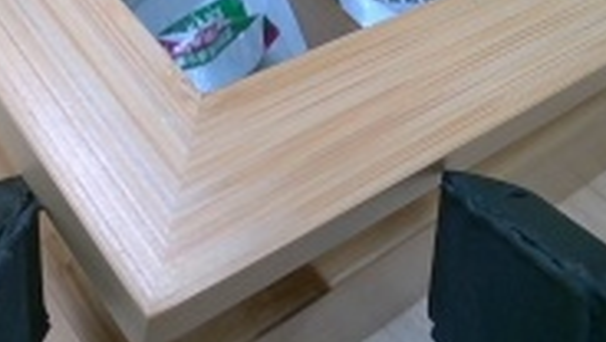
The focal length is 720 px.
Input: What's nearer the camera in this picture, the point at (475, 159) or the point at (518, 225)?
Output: point at (518, 225)
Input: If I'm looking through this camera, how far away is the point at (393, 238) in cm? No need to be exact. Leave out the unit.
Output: 12
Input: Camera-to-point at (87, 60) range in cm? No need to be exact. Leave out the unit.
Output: 9
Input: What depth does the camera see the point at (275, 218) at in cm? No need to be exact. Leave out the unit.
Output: 9
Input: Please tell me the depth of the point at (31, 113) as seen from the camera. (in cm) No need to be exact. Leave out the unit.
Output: 9
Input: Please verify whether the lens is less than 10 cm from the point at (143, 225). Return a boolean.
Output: true
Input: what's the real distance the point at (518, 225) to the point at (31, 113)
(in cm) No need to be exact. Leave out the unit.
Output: 6
